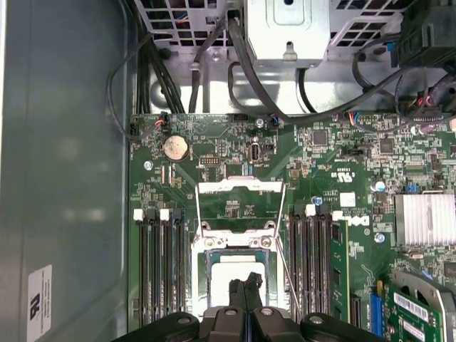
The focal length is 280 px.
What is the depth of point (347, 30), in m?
0.229
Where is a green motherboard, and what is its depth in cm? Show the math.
Position in the image: (340, 174)
Edges: (129, 220), (395, 229)
Size in the image = √((395 − 129)² + (229 − 220)²) = 266 px
Physical size ≈ 22.5 cm
Distance from the camera = focal length × physical size ÷ size in the image = 280 × 22.5 ÷ 266 = 23.7 cm
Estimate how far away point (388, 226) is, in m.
0.240
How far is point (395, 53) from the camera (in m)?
0.199
